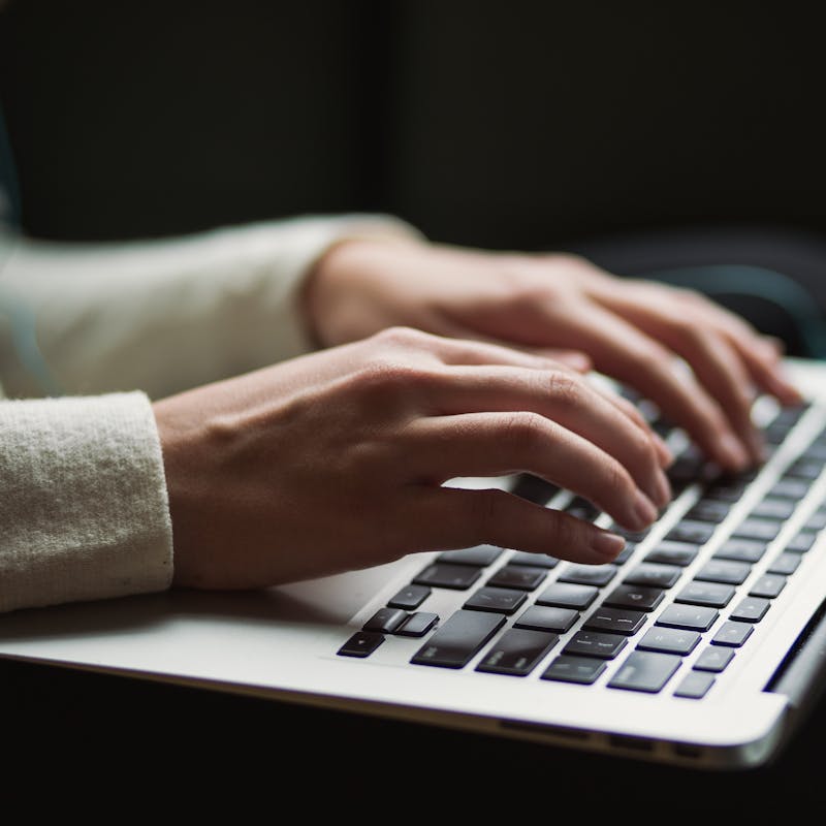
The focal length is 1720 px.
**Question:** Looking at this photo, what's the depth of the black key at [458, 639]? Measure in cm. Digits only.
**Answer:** 50.7

